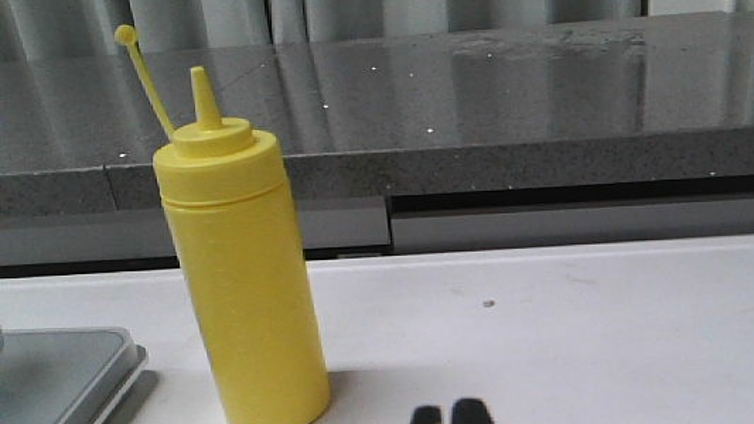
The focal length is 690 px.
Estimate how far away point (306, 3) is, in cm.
110.9
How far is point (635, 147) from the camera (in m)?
0.545
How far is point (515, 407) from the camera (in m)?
0.406
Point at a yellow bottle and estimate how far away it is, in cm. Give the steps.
Location: (221, 174)
Opposite edges: (180, 258), (297, 230)
Apparent span = sqrt((297 - 180)^2 + (258 - 230)^2) = 120 px
Physical span ≈ 5.8 cm
Distance = focal length * physical span / apparent span = 690 * 5.8 / 120 = 33.4 cm
